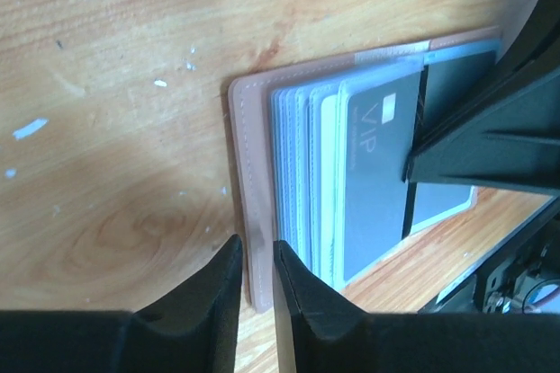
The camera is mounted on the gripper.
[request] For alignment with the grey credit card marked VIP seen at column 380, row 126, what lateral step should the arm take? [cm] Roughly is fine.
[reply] I'd say 5 centimeters right.
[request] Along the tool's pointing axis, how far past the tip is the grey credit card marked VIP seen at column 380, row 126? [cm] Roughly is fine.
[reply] Close to 4 centimeters.
